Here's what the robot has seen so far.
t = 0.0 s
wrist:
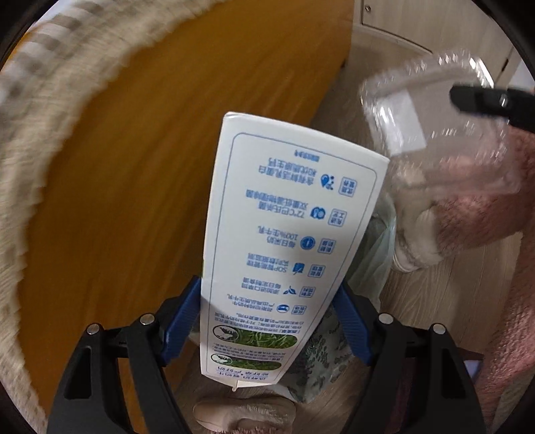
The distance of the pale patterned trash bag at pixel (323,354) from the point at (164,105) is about 32 cm.
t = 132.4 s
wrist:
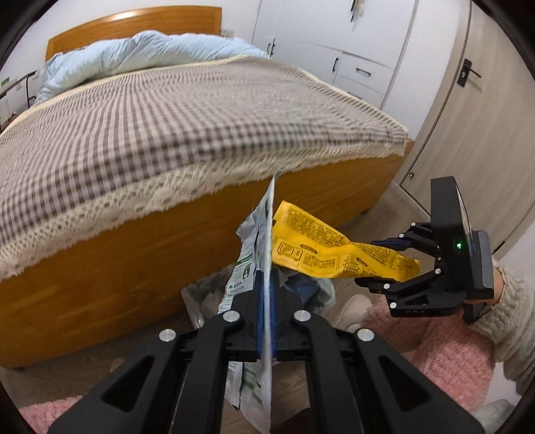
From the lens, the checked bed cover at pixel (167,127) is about 19 cm away.
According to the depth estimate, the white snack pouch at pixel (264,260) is 12 cm from the camera.
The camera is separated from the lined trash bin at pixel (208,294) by 39 cm.
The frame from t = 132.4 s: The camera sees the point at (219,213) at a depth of 27 cm.
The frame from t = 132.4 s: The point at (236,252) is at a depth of 38 cm.
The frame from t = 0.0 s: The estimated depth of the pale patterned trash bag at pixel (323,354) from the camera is 24 cm.
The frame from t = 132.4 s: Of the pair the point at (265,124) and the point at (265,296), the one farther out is the point at (265,124).
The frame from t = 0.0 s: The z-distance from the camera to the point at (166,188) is 12 cm.
